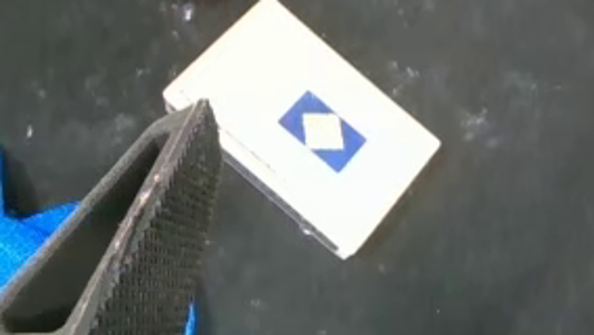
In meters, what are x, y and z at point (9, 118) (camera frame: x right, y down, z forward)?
(-0.107, -0.019, 0.278)

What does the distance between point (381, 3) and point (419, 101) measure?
5.1 centimetres

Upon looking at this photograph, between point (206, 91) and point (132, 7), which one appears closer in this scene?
point (206, 91)

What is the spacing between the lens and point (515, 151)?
11.93 inches

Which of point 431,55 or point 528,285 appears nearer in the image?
point 528,285

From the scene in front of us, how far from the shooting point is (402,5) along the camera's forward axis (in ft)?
1.028

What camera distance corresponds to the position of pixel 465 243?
0.289 m

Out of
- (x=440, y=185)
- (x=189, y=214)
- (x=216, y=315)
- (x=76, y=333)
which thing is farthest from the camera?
(x=440, y=185)

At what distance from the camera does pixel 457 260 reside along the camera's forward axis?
0.940 feet

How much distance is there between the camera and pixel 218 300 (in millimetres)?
270

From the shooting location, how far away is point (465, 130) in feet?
0.991

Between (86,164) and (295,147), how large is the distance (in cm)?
8.0

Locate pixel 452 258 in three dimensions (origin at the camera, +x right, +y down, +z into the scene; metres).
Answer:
(0.067, 0.039, 0.286)

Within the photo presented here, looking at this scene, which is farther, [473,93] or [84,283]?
[473,93]

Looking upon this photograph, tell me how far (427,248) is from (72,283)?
218 millimetres

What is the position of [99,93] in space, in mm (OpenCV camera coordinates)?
(-77, -30, 284)

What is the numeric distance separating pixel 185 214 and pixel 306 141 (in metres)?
0.172

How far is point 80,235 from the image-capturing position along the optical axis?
0.089 metres

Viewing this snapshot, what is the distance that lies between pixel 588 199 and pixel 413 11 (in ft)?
0.400

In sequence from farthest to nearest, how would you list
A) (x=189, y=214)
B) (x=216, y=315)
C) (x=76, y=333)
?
1. (x=216, y=315)
2. (x=189, y=214)
3. (x=76, y=333)

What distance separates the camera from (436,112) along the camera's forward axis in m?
0.303

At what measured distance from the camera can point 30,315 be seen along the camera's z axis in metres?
0.081
